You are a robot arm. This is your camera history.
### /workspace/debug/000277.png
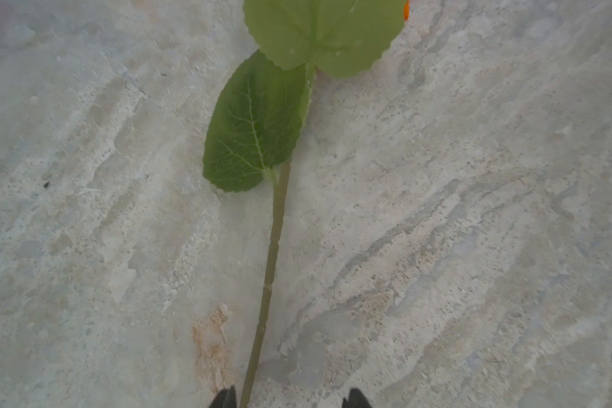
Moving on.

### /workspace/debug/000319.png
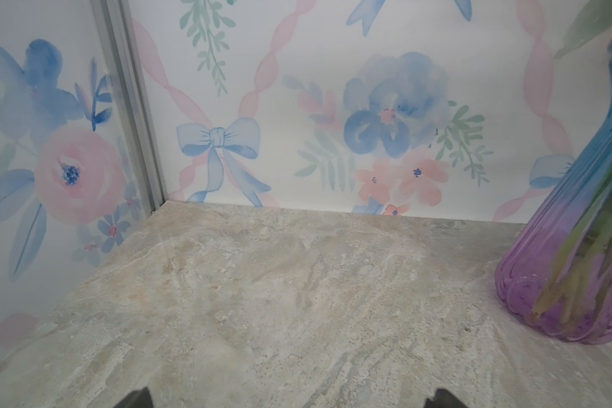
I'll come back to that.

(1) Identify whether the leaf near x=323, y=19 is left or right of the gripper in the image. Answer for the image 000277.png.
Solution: right
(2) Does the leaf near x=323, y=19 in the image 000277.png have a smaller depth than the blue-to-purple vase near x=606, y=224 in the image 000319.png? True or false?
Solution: true
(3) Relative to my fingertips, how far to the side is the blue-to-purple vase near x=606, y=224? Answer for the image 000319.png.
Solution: right 0.256 m
